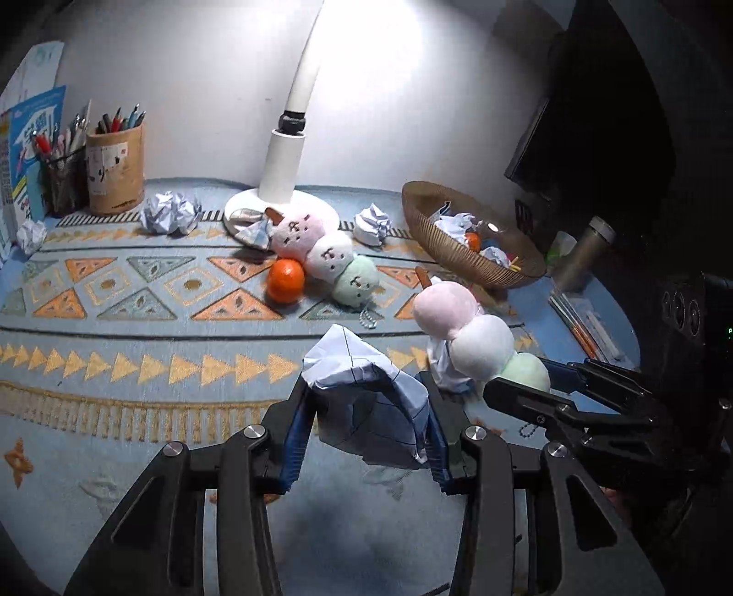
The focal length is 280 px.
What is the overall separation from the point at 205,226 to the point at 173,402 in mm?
232

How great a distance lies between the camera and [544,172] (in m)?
0.395

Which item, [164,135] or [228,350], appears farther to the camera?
[164,135]

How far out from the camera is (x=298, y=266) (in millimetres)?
250

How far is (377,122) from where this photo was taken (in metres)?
0.384

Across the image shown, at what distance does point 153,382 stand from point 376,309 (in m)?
0.223

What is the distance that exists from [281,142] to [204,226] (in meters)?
0.143

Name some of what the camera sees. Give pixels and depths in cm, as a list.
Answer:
- woven basket (426, 229): 34.1 cm
- white lamp (284, 169): 32.9 cm
- metal bottle (582, 251): 48.2 cm
- crumpled paper ball (367, 399): 9.9 cm
- orange (287, 280): 23.8 cm

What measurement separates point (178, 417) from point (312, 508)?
0.352 ft

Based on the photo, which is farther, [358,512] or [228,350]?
[228,350]

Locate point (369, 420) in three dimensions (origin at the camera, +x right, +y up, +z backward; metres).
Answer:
(0.002, -0.043, -0.101)

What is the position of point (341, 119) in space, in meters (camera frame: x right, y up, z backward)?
(-0.033, 0.288, -0.367)

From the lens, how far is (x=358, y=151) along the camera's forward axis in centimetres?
41.4

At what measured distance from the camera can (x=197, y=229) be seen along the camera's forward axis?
11.64 inches

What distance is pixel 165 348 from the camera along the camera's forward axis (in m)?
0.182

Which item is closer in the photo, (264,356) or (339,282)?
(264,356)

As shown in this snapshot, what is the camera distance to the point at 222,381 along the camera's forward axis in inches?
7.26

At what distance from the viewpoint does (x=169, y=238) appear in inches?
10.57
